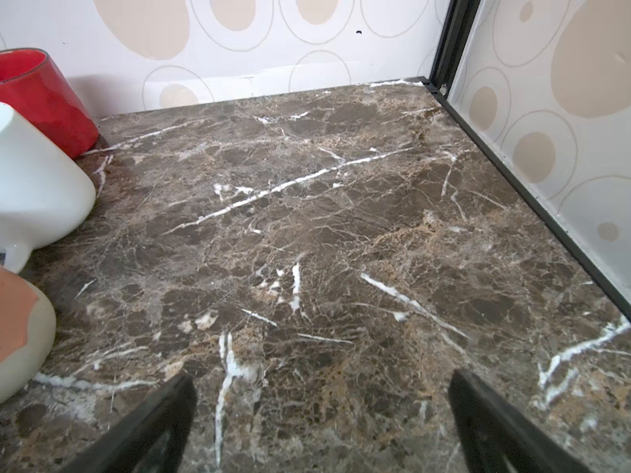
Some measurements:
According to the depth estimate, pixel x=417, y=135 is 323 millimeters from the camera.
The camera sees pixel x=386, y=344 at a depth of 185 millimeters.
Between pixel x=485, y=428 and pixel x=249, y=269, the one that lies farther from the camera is pixel x=249, y=269.
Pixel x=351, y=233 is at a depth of 240 millimeters.
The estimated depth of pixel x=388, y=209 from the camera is 255 millimeters.
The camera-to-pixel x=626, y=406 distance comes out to 157 millimeters.
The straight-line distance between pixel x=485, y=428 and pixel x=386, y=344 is 112 millimeters.
